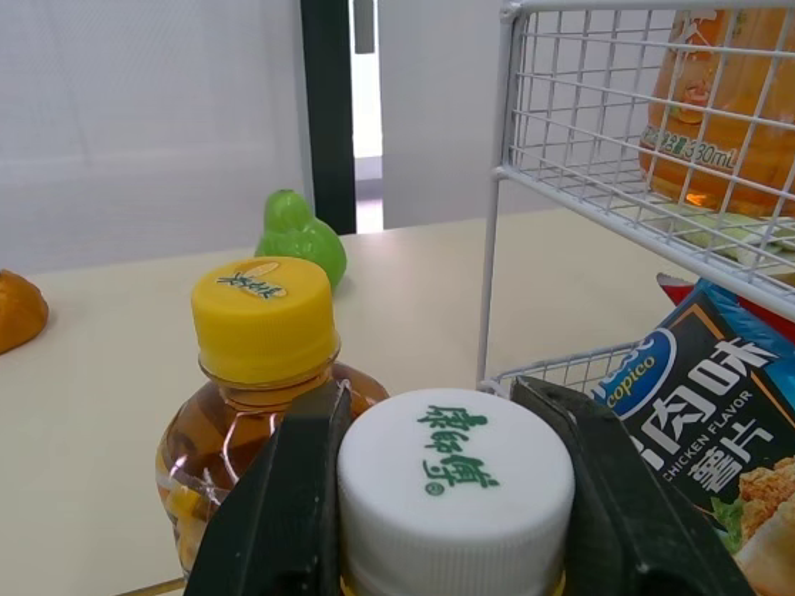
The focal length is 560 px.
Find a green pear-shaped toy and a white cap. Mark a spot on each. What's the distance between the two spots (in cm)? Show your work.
Green pear-shaped toy: pixel (292, 231), depth: about 43.3 cm
White cap: pixel (458, 478), depth: about 6.9 cm
Difference in the image plane: about 13.0 cm
Depth difference = 43.3 - 6.9 = 36.4 cm
Total distance = sqrt(difference in the image plane^2 + depth difference^2) = sqrt(13.0^2 + 36.4^2) = 38.7 cm
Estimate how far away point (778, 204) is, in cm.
15.2
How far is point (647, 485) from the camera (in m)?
0.066
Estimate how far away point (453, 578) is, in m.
0.063
